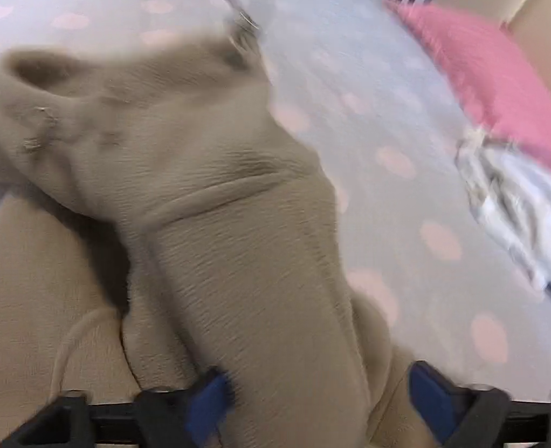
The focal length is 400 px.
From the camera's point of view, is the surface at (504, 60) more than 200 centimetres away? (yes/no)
No.
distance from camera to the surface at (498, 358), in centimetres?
The depth is 41.9 centimetres.
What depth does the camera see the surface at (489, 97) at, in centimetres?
Somewhere near 89.2 centimetres.
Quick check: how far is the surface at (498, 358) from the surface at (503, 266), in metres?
Looks like 0.175 metres.
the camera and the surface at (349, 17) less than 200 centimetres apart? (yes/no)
Yes.
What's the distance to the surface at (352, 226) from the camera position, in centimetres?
Maybe 47.9 centimetres.
